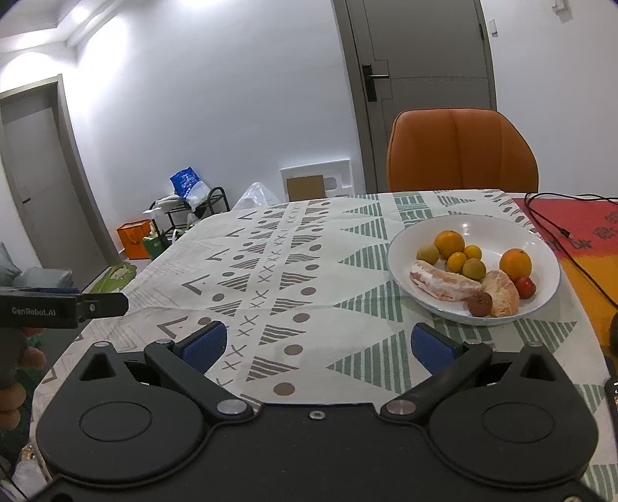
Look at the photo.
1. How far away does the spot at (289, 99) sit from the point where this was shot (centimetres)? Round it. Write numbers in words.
one hundred fifty-nine centimetres
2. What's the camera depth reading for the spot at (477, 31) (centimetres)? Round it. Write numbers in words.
one hundred ten centimetres
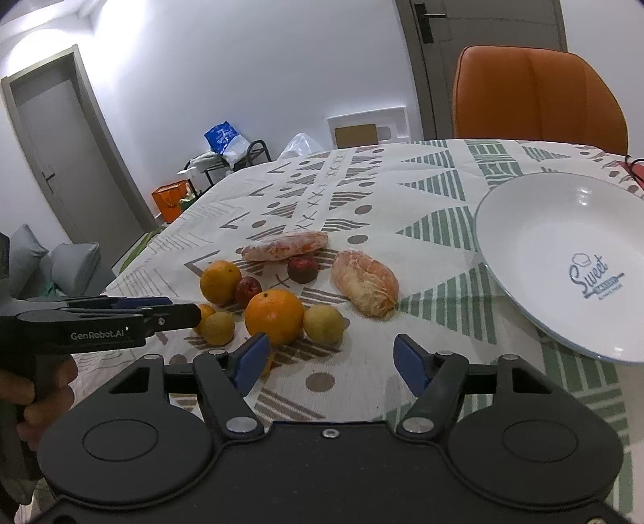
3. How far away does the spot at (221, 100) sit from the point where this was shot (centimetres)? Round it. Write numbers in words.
one hundred sixty-nine centimetres
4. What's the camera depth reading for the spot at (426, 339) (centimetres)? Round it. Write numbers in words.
eighteen centimetres
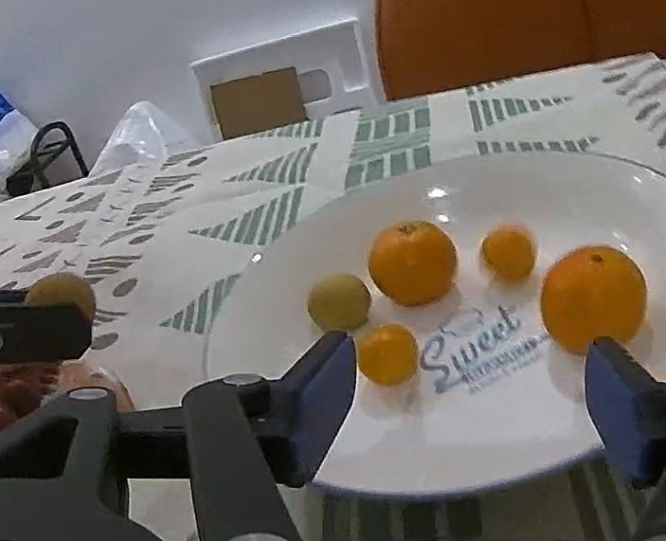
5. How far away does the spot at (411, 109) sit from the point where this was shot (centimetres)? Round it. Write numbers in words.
fifty-three centimetres
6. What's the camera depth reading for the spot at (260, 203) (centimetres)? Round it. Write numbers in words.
forty-six centimetres
